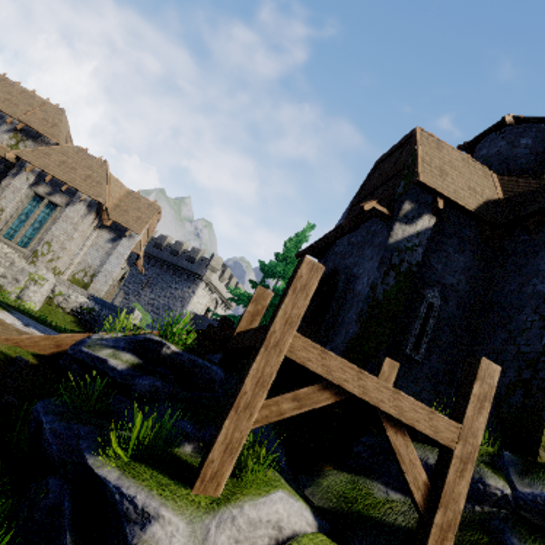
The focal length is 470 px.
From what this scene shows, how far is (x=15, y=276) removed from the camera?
94.7ft

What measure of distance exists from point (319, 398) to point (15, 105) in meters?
36.9

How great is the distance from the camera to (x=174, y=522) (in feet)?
17.8

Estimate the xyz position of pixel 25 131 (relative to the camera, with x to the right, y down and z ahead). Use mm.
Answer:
(-18470, -10663, 33536)

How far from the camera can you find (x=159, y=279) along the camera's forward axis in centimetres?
5627

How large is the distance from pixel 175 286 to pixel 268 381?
5042 cm

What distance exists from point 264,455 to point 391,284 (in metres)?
6.31

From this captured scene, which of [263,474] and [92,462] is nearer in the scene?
[92,462]

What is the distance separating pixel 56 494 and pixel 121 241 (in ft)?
95.8

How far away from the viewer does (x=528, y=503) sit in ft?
23.2

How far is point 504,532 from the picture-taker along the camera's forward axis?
6694mm

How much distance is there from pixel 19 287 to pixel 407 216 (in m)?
25.3

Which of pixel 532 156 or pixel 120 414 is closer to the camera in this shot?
pixel 120 414

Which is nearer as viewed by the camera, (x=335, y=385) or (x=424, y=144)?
(x=335, y=385)

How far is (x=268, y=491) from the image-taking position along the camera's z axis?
248 inches

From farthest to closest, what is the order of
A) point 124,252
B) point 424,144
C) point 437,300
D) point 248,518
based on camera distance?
point 124,252 > point 424,144 > point 437,300 > point 248,518

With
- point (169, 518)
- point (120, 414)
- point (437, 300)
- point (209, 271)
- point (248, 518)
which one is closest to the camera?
point (169, 518)

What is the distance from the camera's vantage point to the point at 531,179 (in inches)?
581

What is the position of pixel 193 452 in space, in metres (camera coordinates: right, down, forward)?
(-1.10, 2.41, 6.84)

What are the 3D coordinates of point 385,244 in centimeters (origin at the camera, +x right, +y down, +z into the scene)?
(293, -82, 1215)

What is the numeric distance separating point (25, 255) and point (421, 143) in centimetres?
2566

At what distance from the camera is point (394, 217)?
12445 mm

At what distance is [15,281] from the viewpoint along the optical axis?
2880 centimetres
